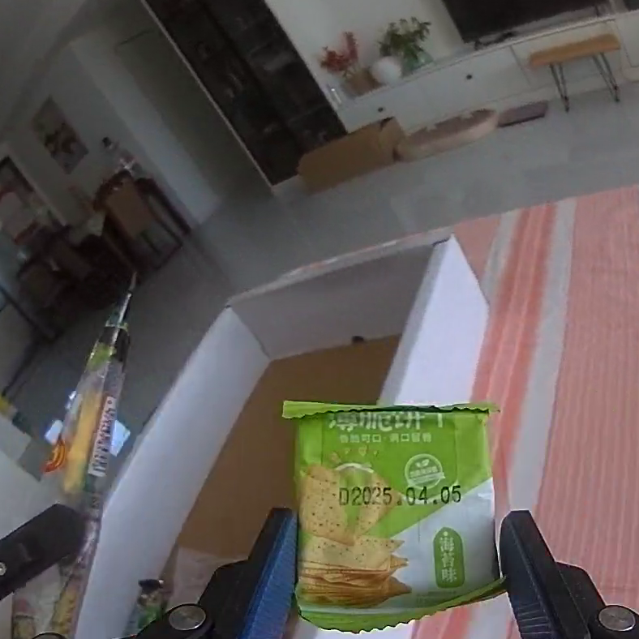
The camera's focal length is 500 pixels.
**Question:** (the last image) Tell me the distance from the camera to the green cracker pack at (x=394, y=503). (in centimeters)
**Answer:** 11.9

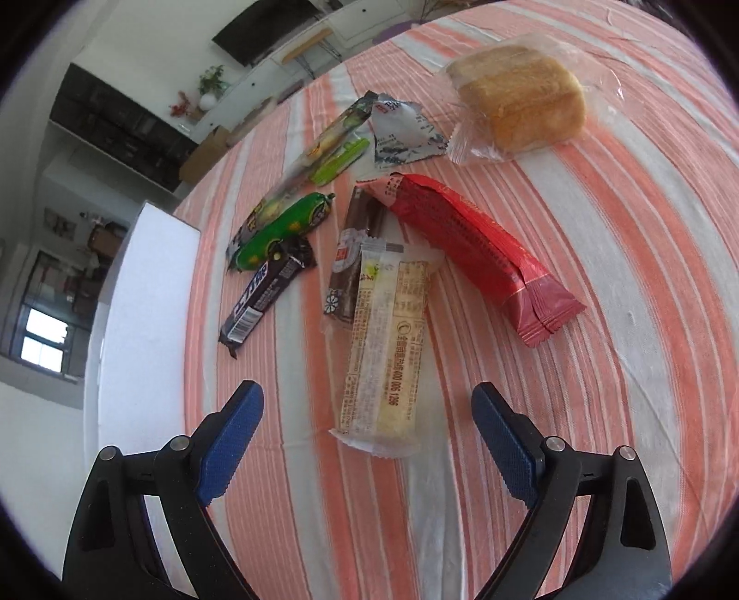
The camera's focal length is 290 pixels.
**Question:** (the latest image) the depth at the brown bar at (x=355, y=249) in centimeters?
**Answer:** 15.4

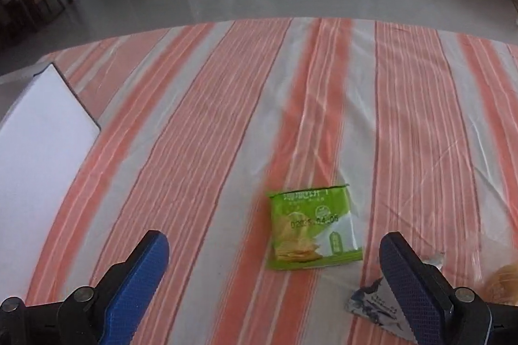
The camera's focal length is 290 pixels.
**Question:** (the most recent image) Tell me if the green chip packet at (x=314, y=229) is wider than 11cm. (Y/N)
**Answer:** N

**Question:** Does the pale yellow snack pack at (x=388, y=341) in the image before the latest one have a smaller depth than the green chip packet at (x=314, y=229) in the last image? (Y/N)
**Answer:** Y

